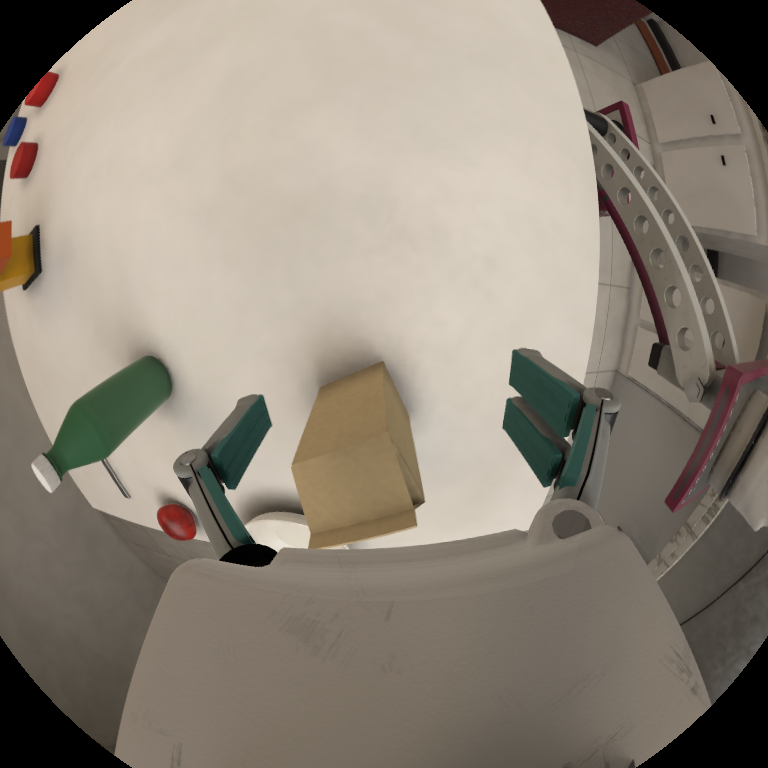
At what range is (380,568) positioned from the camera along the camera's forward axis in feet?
0.119

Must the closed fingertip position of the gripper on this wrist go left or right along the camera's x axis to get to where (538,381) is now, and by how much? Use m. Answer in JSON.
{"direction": "right", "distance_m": 0.060}

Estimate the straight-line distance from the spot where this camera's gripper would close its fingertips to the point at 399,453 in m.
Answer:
0.070

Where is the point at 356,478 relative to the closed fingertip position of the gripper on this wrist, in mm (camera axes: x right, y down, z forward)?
(-20, 54, 45)

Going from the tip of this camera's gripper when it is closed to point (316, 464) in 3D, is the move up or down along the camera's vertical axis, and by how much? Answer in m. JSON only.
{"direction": "down", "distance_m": 0.048}

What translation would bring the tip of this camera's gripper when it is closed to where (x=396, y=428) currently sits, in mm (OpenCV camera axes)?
(8, 26, 80)

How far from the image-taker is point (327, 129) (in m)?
0.187

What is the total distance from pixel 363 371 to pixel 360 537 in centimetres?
17.4

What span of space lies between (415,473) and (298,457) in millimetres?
93

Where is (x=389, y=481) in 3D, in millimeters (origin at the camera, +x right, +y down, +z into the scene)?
(4, 62, 170)

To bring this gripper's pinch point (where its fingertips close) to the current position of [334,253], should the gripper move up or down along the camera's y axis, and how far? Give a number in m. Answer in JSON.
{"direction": "up", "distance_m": 0.135}

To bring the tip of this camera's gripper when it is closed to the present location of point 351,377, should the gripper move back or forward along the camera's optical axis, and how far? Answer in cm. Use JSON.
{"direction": "forward", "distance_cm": 16.1}

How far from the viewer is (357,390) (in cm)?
25.5

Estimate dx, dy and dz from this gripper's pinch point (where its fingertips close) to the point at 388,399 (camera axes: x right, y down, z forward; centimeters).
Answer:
(0.2, 0.5, 9.9)

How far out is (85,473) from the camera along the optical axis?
0.395 metres

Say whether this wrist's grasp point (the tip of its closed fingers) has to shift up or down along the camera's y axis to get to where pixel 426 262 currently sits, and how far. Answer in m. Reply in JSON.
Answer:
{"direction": "up", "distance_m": 0.128}

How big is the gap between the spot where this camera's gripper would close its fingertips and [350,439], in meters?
0.071

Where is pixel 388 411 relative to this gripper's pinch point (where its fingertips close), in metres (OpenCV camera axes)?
(0.002, 0.013, 0.078)

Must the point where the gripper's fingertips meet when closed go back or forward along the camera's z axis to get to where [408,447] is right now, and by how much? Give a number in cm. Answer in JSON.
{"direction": "forward", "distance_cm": 9.8}
